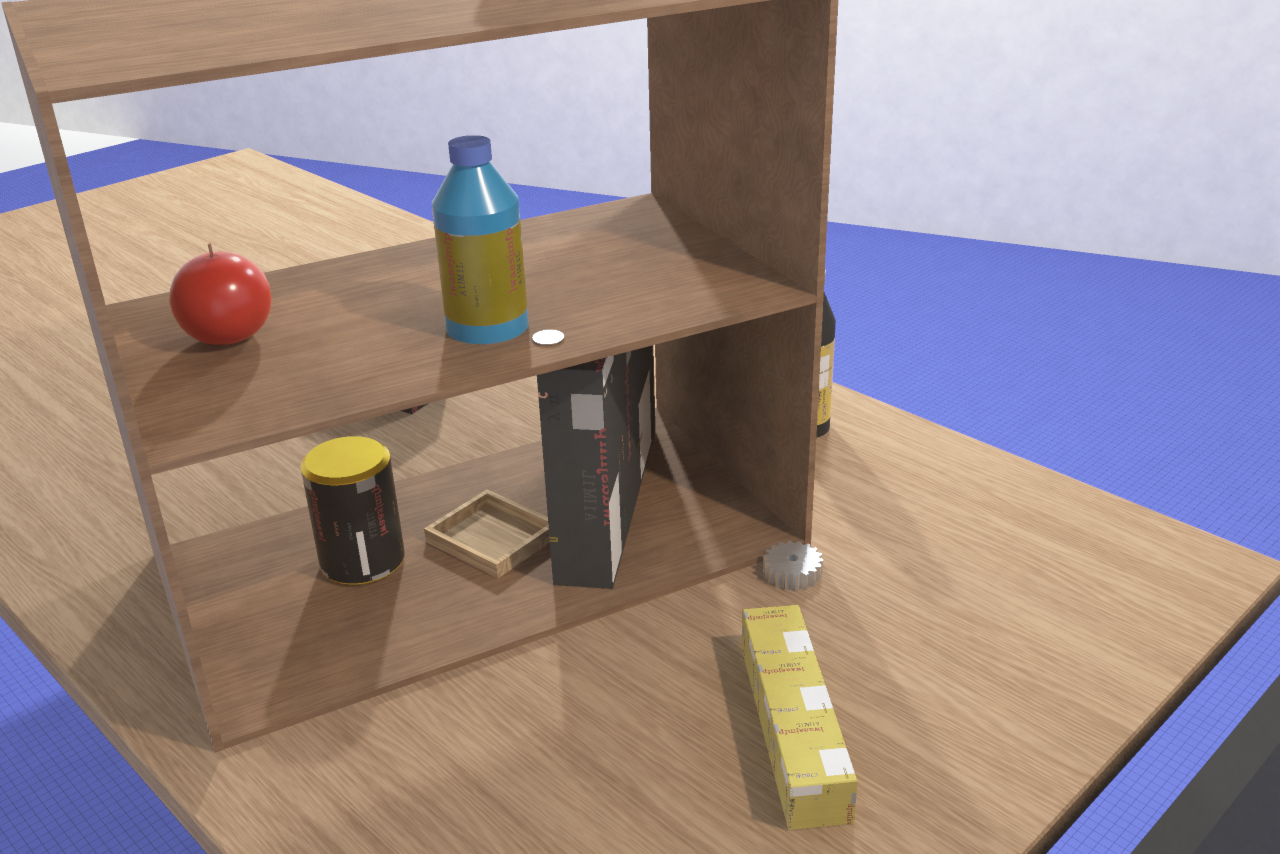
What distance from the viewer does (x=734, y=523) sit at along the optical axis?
1.139m

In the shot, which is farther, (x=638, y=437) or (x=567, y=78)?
(x=567, y=78)

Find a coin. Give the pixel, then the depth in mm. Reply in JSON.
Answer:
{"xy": [548, 338], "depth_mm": 933}

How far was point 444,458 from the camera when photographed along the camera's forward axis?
4.145 feet

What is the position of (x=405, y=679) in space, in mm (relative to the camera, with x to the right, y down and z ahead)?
(-182, 196, 969)

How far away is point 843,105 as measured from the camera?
13.035 feet

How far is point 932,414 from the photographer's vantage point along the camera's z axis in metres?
3.049

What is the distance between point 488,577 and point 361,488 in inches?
5.39

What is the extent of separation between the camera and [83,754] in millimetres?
2130

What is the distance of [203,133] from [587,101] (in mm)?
1758

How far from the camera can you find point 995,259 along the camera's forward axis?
3.865 m

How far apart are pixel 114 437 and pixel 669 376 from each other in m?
0.591

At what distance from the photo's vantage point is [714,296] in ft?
3.265

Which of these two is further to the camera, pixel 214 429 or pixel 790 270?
pixel 790 270

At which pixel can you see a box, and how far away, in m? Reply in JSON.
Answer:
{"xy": [595, 460], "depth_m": 0.995}

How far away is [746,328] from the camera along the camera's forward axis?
3.635 feet

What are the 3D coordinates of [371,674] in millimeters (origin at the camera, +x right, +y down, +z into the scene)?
(-210, 193, 974)

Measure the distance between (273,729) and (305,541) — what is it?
0.238 meters

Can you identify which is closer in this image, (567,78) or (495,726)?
(495,726)
